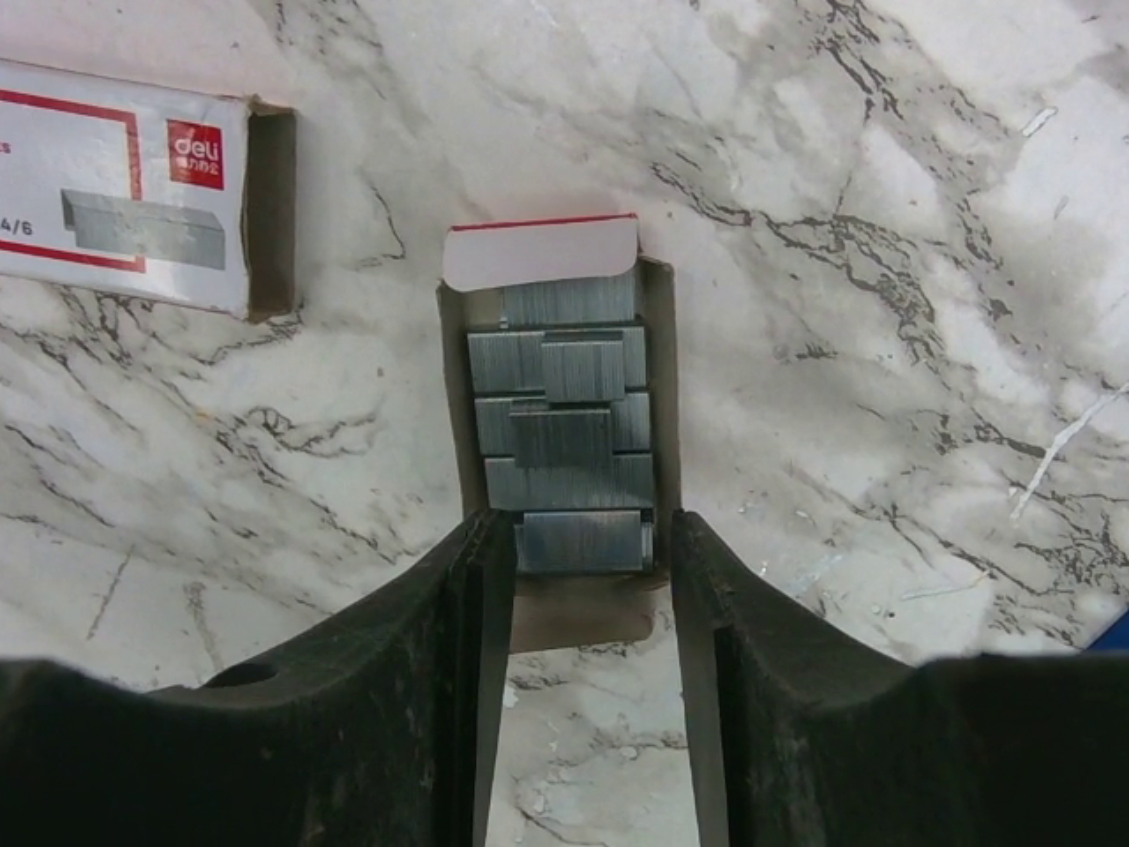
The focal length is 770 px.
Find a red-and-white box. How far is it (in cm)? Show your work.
Pixel: (64, 177)
Edge pixels: (59, 281), (93, 79)
Size in pixels = sqrt((93 - 59)^2 + (281 - 79)^2) = 205 px
Actual size: about 3.6 cm
Distance from the camera = focal length * actual size / size in pixels = 770 * 3.6 / 205 = 13.5 cm
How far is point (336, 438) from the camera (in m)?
0.16
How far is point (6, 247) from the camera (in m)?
0.13
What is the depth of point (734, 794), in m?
0.07
